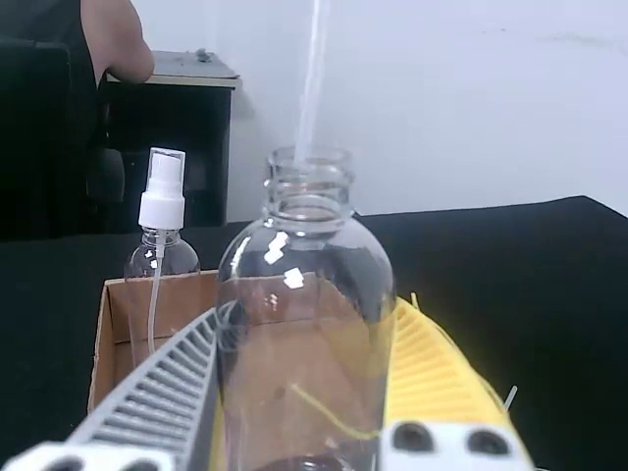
In this picture, how far from the camera is the brown cardboard box located at <111, 325>? (Unit: cm)
31.2
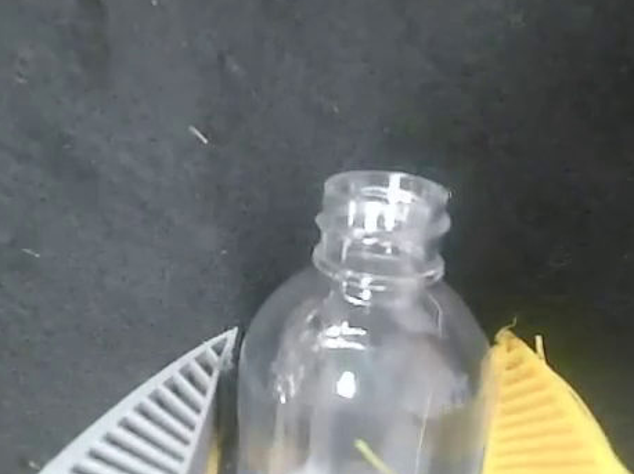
In this picture, how far from the camera is pixel <17, 435>? (Unit: cm)
13.7
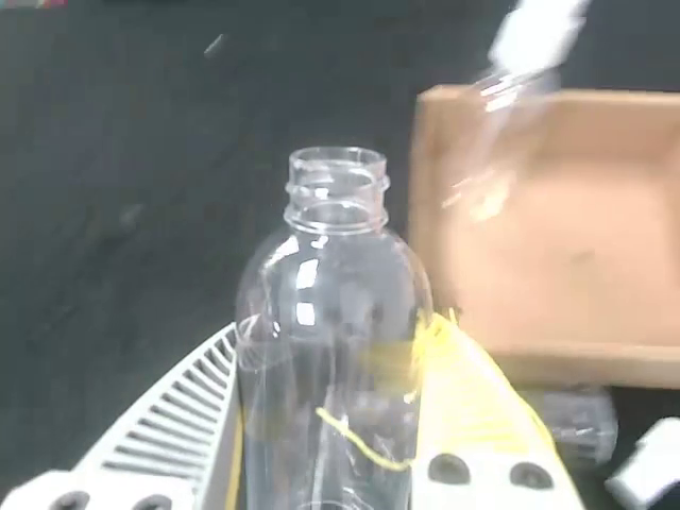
In this picture, how far from the camera is pixel <86, 288>? (Unit: cm)
30.7
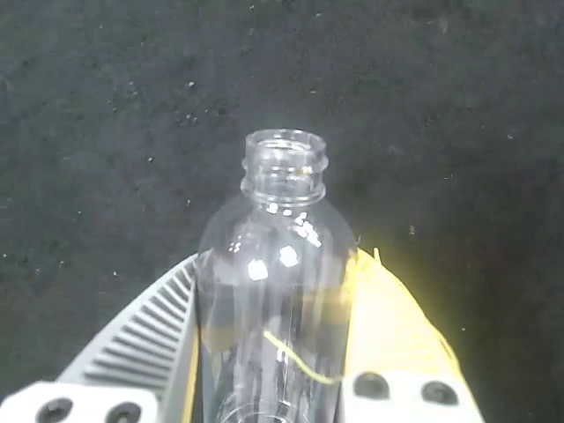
In this picture, how far from the camera is the bottle located at <272, 291>? (Unit: cm)
9.8
